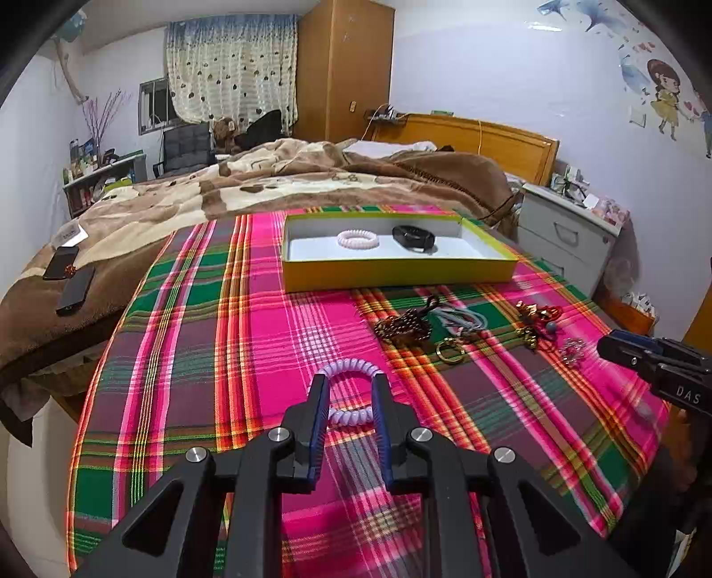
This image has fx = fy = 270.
- Can you estimate how far pixel column 231, row 130 is from pixel column 188, row 203 in inches?
- Approximately 71.3 in.
- Can you estimate how far pixel column 196, row 260 is from pixel column 529, row 272 in inches?
- Approximately 18.5 in.
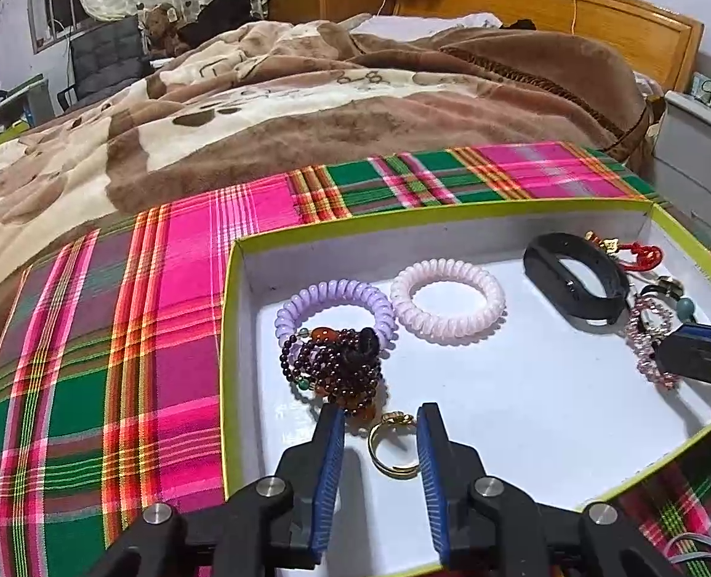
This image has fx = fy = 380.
- Can you estimate how far pixel column 580, row 497 is from pixel column 599, row 195 in inches?
- Approximately 10.5 in.
- Can you estimate how far pixel column 332, row 174 is from pixel column 542, row 238 in inches?
- Approximately 6.6 in.
